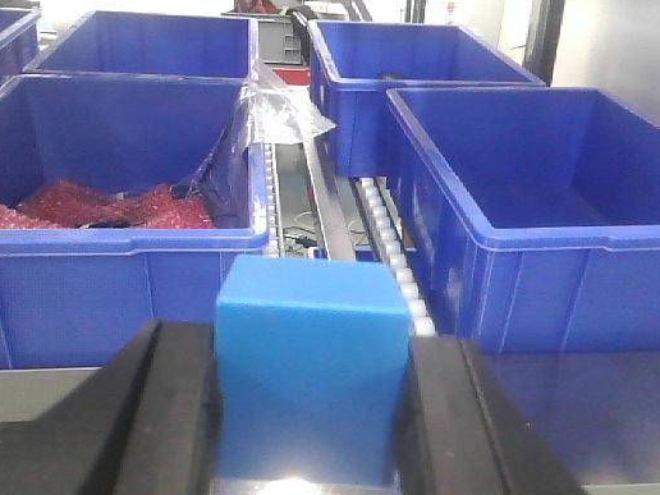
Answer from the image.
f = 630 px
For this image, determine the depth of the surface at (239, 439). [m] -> Looks like 0.113 meters.
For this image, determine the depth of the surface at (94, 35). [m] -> Looks like 1.241 meters.
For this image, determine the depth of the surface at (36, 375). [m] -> Looks like 0.591 meters.
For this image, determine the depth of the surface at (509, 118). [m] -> Looks like 1.001 meters.
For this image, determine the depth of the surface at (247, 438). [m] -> Looks like 0.113 meters.
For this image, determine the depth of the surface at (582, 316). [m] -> Looks like 0.648 meters.
